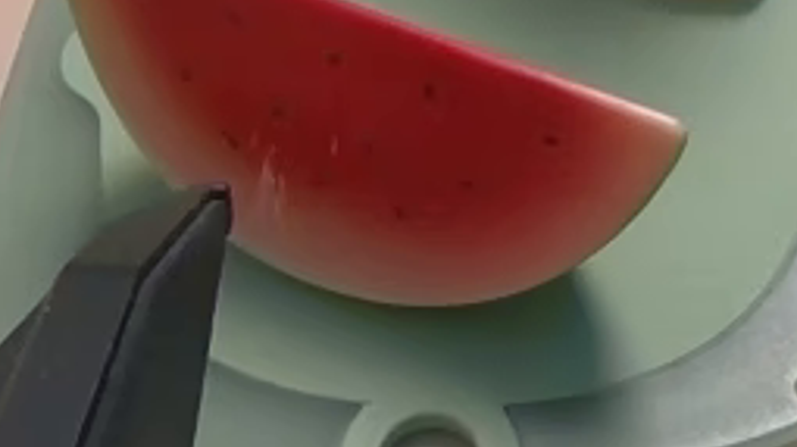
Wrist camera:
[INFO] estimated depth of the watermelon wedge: 22 centimeters
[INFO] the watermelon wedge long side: 11 centimeters
